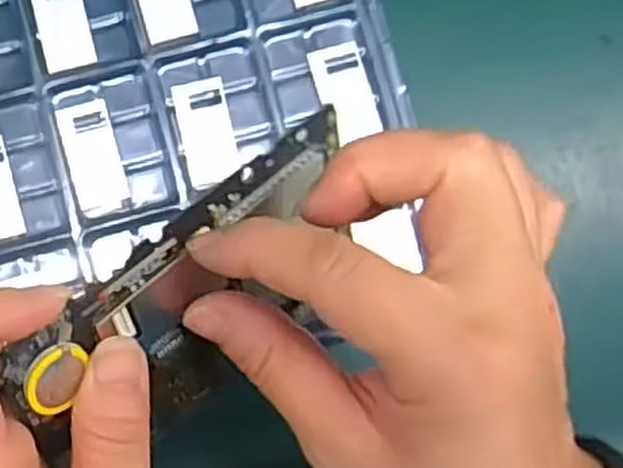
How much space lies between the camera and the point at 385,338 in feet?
0.63

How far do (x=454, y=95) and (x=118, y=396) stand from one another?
0.24 metres

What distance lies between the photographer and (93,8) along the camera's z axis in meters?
0.34

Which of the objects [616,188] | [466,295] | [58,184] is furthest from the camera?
[616,188]

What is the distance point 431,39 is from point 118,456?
25.7 centimetres

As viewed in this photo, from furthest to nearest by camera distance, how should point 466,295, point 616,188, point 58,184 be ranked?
point 616,188 > point 58,184 > point 466,295

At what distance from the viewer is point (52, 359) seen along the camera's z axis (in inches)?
7.80

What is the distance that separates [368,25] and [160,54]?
0.291 feet

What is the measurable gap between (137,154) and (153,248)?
13.3 cm

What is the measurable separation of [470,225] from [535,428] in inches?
1.98

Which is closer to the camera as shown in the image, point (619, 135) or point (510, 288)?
point (510, 288)

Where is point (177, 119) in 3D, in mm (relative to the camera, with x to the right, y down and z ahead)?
(-58, -49, 343)

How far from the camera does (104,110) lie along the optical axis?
336 mm

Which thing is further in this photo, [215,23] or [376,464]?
[215,23]

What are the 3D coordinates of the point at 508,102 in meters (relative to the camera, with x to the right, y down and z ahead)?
(0.081, -0.058, 0.386)

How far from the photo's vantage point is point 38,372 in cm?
19.7

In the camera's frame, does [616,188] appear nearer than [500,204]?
No

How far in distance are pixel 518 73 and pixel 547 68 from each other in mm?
12

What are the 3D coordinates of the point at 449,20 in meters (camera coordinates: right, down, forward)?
(0.057, -0.095, 0.387)

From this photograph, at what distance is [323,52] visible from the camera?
35.9 centimetres

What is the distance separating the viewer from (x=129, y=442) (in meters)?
0.21

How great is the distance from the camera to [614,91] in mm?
389

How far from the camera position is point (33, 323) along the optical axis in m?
0.19
